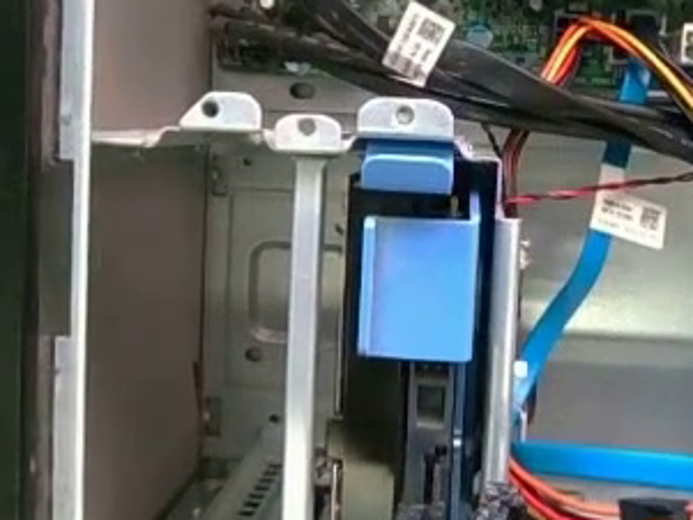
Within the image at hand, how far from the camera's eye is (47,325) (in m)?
0.17

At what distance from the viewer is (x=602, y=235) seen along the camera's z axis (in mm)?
258

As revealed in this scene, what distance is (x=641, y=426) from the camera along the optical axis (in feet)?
1.07

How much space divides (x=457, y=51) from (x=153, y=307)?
0.385 ft

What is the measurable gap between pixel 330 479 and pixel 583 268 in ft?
0.36

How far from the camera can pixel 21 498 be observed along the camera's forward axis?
0.17 metres

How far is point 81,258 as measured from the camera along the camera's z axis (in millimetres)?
167

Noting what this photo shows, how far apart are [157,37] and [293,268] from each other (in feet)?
0.37

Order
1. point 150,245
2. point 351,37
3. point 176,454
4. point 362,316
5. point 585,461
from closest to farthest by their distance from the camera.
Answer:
point 362,316, point 585,461, point 351,37, point 150,245, point 176,454

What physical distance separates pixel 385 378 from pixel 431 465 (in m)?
0.02

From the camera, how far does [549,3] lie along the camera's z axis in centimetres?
29.0

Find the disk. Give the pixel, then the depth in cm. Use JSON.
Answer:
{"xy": [404, 419], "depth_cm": 17.8}

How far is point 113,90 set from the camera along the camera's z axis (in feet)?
0.74

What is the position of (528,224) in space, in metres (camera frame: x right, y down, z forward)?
(0.064, -0.013, 0.318)

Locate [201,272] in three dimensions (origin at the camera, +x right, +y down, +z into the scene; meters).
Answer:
(-0.051, 0.004, 0.326)

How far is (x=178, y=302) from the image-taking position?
30.3cm

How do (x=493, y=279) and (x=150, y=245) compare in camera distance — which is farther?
(x=150, y=245)

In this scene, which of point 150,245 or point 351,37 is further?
point 150,245
